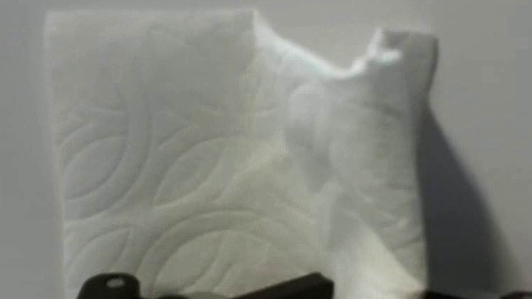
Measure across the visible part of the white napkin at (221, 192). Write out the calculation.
Real span ≈ 9.9 cm
Edge pixels: (56, 184), (420, 202)
Apparent span = √((420 − 56)² + (202 − 184)²) = 364 px
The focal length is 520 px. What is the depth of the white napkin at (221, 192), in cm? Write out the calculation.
Distance from the camera = focal length × real span ÷ apparent span = 520 × 9.9 ÷ 364 = 14.1 cm
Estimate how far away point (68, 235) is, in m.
0.147
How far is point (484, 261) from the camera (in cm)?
14.6
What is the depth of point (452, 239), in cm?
14.5
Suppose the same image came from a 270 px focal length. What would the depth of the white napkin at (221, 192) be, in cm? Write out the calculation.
Distance from the camera = focal length × real span ÷ apparent span = 270 × 9.9 ÷ 364 = 7.3 cm
